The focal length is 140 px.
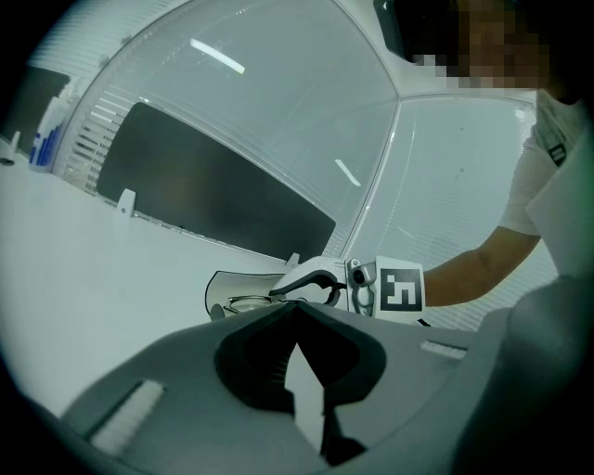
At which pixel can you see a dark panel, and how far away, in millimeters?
(214, 205), 336 millimeters

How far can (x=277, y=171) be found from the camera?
0.457 m

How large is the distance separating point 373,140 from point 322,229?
694mm

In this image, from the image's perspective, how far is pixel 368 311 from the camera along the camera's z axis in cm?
16.0

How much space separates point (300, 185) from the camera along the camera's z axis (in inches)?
20.81

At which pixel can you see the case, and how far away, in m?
[220, 289], 0.165 m

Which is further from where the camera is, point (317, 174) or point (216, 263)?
point (317, 174)

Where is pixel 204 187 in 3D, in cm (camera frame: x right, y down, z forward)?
(-23.6, -12.0, 30.8)

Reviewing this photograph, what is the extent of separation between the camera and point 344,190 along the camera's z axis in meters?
0.692

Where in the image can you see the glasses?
[246, 299]

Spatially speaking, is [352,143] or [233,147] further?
[352,143]

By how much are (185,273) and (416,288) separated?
0.357 meters

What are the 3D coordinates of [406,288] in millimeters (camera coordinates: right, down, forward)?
(137, 67, 144)

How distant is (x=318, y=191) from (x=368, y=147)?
1.618 feet

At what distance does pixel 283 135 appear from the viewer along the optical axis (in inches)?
16.66

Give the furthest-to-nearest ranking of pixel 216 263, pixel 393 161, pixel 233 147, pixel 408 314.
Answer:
pixel 393 161
pixel 233 147
pixel 216 263
pixel 408 314

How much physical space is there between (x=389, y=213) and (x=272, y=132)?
28.16 inches

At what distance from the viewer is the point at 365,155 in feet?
2.333

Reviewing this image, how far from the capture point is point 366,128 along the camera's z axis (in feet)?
2.147

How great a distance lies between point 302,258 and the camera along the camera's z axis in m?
0.582
